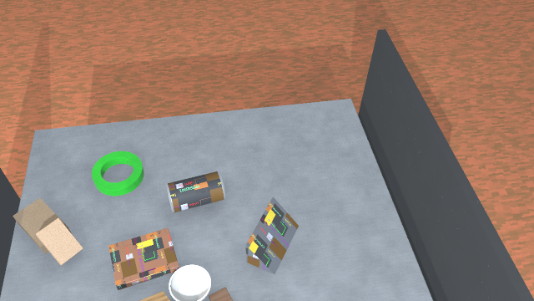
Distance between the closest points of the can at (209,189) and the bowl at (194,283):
132mm
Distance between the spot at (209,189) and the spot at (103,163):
281mm
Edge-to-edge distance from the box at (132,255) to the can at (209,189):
38mm
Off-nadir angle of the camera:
41°
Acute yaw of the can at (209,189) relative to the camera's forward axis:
70°
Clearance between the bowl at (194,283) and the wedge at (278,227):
82mm
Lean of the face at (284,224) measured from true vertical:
43°
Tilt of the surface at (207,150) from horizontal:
0°
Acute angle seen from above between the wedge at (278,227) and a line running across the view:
65°
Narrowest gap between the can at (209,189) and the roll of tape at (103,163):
80mm
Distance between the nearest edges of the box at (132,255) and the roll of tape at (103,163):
133mm
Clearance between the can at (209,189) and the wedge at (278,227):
107mm
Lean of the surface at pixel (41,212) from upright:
90°
